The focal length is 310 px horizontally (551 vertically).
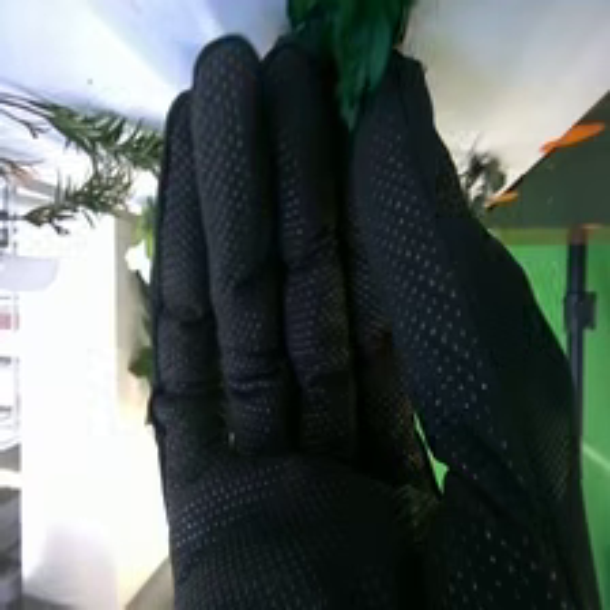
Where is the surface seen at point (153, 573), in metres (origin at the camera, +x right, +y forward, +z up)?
(-1.594, 3.152, -1.570)

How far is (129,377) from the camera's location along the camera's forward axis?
2890 millimetres

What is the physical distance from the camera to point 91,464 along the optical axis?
280.4cm

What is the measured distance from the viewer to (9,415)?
3.15 metres

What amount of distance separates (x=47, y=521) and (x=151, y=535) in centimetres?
89.3

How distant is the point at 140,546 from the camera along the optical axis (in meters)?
2.99

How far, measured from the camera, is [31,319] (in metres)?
2.90

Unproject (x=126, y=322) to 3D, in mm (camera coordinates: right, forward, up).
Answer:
(-1710, 2881, -104)

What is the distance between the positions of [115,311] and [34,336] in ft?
2.84

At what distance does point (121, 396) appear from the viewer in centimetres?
281.4

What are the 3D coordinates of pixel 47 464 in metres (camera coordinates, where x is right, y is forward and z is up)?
(-2.444, 2.862, -0.851)

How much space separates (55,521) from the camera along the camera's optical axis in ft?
9.33

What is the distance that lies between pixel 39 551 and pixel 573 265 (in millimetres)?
4007

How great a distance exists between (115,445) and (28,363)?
100.5 centimetres

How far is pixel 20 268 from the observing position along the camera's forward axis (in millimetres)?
2476

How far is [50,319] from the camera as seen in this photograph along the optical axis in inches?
113.19

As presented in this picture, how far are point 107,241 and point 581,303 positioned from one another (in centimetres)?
327.0
